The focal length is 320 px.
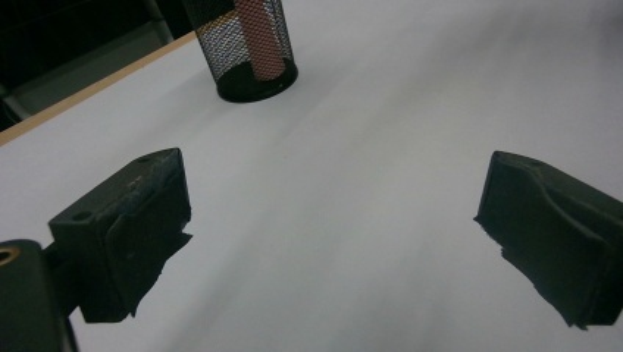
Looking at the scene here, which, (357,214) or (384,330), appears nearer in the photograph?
(384,330)

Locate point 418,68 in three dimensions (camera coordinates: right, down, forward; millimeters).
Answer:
(98, -100, 293)

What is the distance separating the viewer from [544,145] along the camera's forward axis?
0.195 metres

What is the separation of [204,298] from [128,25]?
1.899 meters

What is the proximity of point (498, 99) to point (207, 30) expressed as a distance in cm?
23.6

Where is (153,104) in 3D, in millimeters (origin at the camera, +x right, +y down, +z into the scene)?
(-166, -75, 334)

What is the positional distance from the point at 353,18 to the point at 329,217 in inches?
13.28

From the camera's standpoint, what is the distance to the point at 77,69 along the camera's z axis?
1445 millimetres

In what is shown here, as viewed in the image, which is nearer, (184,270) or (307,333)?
(307,333)

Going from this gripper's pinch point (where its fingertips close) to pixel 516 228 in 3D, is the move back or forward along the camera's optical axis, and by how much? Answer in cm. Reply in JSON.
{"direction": "back", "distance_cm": 3.3}

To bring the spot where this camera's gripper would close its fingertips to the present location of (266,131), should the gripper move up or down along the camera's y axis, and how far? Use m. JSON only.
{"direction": "up", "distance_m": 0.032}

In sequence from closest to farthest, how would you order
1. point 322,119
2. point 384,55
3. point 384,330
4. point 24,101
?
point 384,330
point 322,119
point 384,55
point 24,101

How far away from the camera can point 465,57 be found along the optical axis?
0.292m

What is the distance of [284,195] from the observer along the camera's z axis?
20.2cm

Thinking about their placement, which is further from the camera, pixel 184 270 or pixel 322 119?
pixel 322 119

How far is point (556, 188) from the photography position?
2.56 inches

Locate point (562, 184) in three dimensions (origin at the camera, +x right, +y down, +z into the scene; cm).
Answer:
(5.2, 0.2, 6.6)

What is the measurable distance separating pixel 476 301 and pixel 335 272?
0.063m

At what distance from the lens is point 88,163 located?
270 millimetres

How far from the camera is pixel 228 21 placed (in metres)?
0.254

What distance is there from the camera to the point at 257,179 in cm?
21.7

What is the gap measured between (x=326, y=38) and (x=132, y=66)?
0.304 m

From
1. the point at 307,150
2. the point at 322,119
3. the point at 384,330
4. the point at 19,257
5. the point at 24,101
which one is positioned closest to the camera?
the point at 19,257

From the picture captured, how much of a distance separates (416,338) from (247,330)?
73mm

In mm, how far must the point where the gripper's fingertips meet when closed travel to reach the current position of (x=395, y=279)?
76

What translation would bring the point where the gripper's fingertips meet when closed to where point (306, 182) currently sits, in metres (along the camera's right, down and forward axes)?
(-0.008, 0.009, 0.100)

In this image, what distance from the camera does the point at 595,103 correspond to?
215 millimetres
